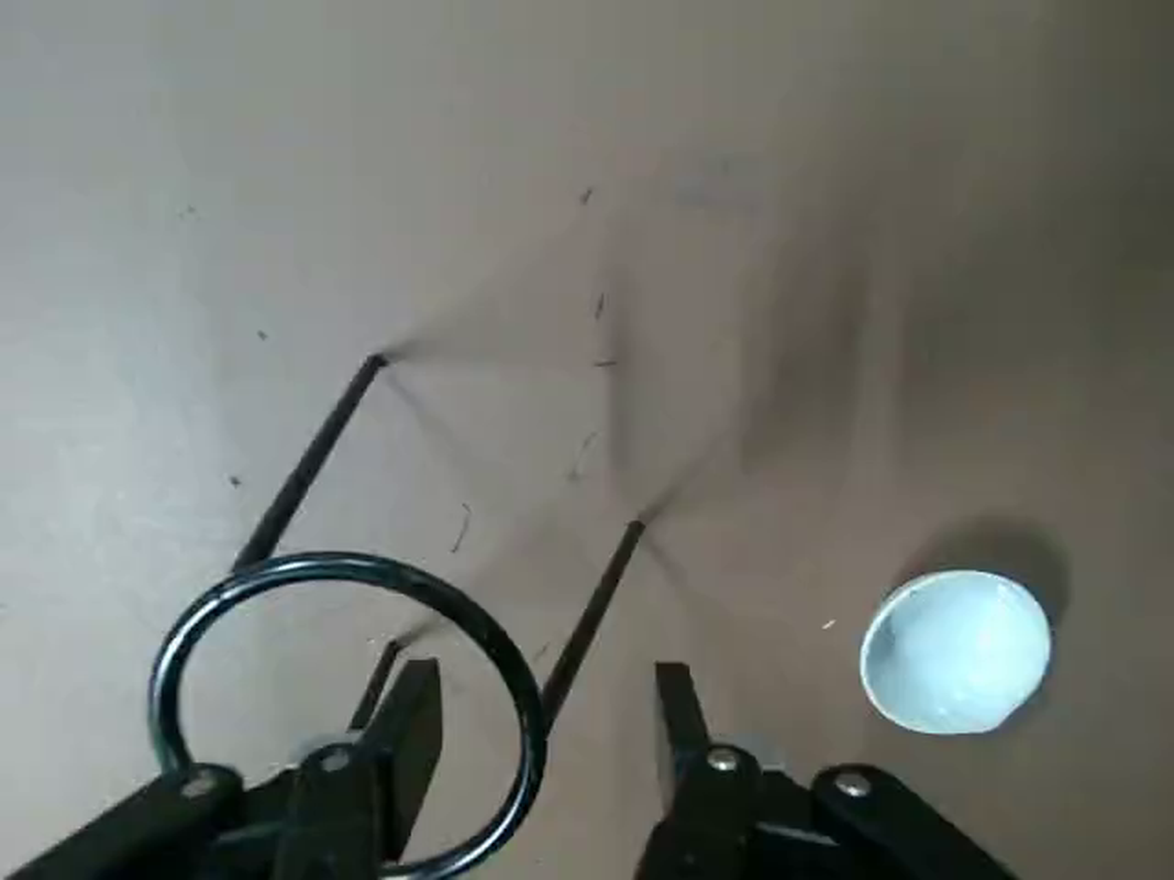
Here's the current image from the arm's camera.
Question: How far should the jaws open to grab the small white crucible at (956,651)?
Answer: Maybe 65 millimeters.

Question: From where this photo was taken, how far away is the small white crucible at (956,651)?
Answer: Around 267 millimeters.

